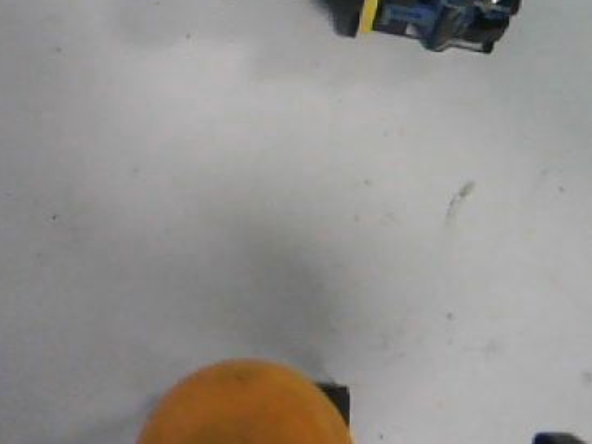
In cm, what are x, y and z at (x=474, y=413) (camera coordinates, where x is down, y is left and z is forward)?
(5.1, -4.8, 21.2)

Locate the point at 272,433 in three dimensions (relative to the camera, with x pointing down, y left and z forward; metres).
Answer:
(0.036, 0.004, 0.136)

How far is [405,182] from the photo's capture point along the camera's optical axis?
223 mm

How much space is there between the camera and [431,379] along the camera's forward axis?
21.4cm

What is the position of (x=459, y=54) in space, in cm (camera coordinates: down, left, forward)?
(-4.8, -4.7, 22.7)

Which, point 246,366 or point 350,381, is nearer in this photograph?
point 246,366

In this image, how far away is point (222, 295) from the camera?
22.0 cm

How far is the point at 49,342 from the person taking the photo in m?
0.220

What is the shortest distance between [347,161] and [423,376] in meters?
0.063

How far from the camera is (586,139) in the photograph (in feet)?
0.728

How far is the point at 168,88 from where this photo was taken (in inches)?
9.05

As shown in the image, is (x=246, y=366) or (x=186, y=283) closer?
(x=246, y=366)

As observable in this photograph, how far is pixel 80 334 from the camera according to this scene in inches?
8.65

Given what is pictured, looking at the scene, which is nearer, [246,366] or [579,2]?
[246,366]

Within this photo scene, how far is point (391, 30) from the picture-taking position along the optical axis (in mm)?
222

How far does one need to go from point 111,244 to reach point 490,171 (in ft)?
0.354

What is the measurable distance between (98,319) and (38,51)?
80mm

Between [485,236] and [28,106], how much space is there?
135 mm

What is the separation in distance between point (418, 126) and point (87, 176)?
0.095m

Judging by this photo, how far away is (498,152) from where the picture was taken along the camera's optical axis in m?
0.223

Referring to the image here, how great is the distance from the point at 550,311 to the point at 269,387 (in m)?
0.106
